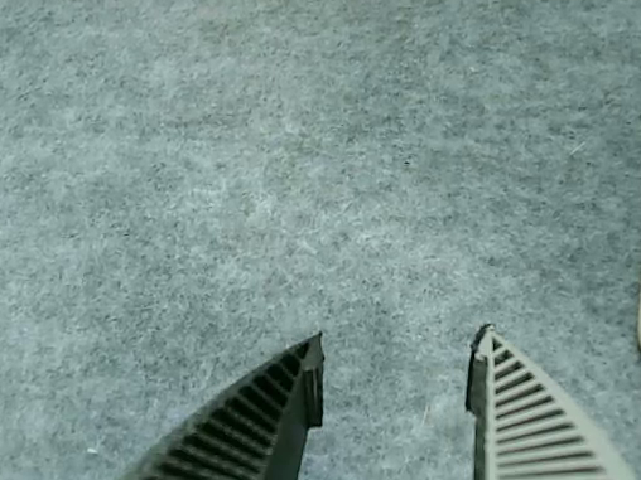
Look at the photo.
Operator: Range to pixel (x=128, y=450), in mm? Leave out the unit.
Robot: 172
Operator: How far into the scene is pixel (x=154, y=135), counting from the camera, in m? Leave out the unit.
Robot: 0.221
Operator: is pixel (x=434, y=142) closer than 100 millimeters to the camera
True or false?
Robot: false
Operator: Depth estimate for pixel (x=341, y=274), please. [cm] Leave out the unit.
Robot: 17.9
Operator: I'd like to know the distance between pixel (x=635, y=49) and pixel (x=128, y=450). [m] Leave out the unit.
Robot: 0.205
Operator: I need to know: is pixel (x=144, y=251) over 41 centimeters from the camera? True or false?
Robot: false
